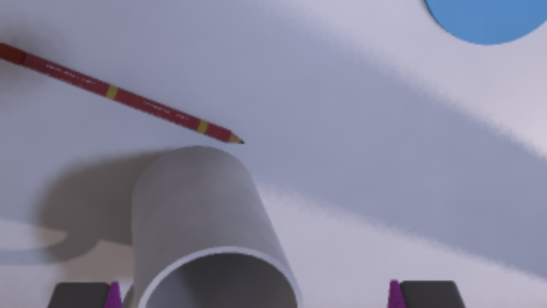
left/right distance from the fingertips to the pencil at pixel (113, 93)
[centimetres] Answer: Left by 7.5 cm
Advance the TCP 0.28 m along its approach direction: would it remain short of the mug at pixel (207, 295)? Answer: No
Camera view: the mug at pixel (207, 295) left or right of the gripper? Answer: Left
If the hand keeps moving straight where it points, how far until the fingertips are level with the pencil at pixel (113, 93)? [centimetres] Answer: 20.1 cm
